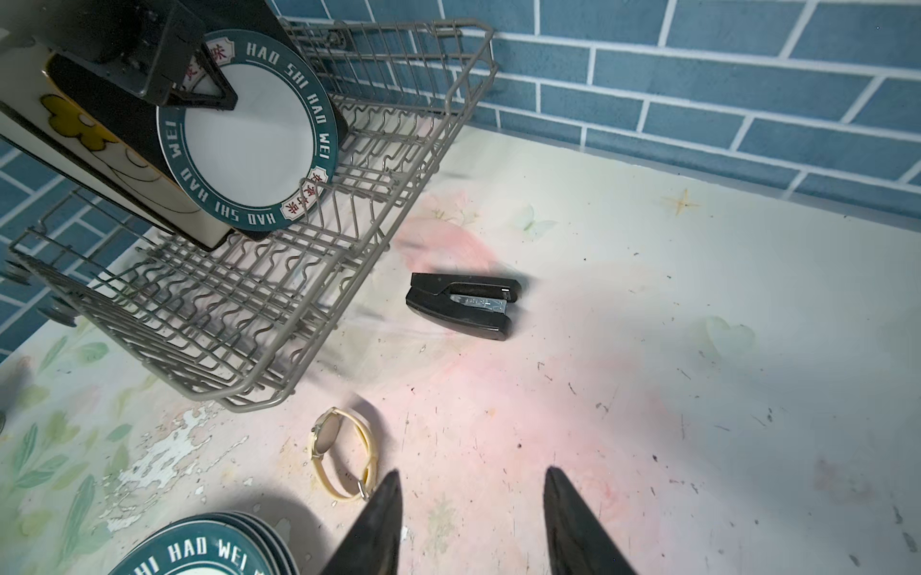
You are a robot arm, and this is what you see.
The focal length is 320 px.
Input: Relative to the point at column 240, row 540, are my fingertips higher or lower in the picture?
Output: Higher.
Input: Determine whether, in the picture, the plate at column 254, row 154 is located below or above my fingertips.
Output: Above.
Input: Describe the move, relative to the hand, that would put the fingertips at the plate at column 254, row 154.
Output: Left: 234 millimetres, then up: 61 millimetres, then forward: 319 millimetres.
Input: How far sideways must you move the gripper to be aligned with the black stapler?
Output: Left: 4 millimetres.
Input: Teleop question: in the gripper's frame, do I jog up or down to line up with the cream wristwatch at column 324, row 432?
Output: Down.
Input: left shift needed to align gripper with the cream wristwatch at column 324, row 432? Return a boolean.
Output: True
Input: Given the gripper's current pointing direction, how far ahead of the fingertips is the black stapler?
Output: 198 millimetres.
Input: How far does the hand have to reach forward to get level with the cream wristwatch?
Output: 129 millimetres.
